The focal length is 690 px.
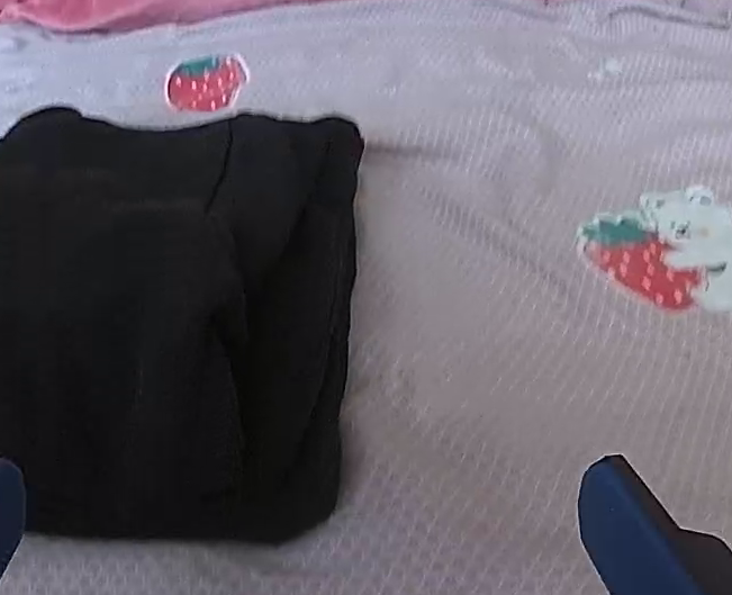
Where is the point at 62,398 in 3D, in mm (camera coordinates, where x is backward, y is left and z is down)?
(-192, 91, 31)

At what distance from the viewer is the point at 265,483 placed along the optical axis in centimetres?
18.9

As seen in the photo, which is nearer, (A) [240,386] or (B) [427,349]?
(A) [240,386]

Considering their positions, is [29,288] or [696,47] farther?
[696,47]

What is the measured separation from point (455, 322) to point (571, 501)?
3.68 inches

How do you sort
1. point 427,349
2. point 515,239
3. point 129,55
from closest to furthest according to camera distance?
point 427,349 → point 515,239 → point 129,55

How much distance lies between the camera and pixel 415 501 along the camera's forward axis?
0.662ft

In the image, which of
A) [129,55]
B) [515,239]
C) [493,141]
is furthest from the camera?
[129,55]

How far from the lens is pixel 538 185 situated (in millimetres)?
342

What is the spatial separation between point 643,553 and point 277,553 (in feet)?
0.435

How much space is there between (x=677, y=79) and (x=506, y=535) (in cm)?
36.0

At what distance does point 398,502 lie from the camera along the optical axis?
0.664ft

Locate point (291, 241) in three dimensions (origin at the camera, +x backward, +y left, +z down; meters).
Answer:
(-0.262, 0.028, -0.021)

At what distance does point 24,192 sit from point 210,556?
0.597 ft

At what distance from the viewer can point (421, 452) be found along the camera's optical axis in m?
0.218

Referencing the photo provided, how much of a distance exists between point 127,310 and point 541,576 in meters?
0.145

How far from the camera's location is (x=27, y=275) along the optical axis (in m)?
0.230

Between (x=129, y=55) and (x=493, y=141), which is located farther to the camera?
(x=129, y=55)

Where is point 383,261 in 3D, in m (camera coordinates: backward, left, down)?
(-0.302, -0.008, -0.016)

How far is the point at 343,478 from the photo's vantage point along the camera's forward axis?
21.3 cm

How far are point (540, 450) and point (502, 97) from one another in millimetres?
260

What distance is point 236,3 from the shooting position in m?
0.532

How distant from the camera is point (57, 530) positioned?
197 mm
